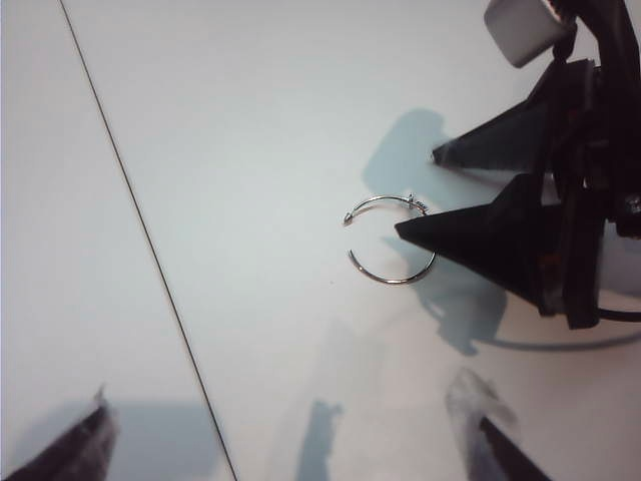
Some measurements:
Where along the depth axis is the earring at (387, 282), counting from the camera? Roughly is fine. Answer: about 26 cm
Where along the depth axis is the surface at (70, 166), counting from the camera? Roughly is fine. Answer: about 26 cm
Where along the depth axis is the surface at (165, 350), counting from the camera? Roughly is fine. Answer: about 23 cm
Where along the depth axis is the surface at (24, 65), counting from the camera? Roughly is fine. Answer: about 29 cm
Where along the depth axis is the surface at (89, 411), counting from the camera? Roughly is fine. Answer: about 21 cm
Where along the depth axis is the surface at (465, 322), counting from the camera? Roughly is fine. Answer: about 25 cm
